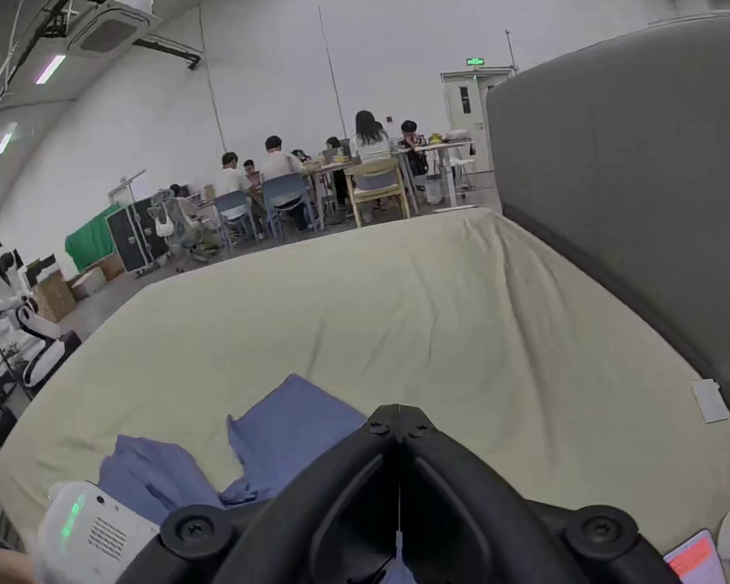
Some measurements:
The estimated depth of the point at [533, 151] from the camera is 69.2 centimetres.
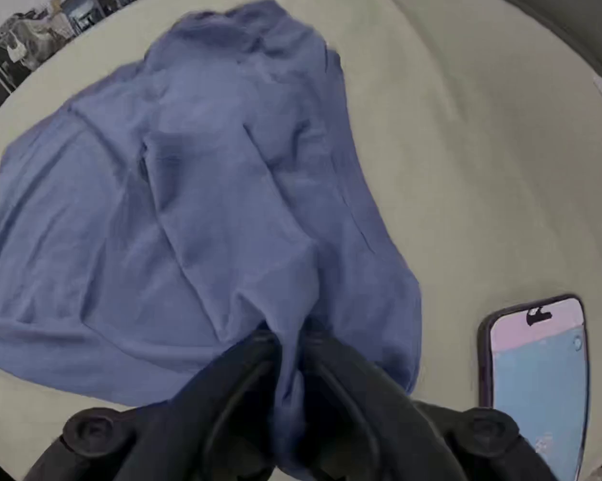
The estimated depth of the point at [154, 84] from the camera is 27.2 centimetres.
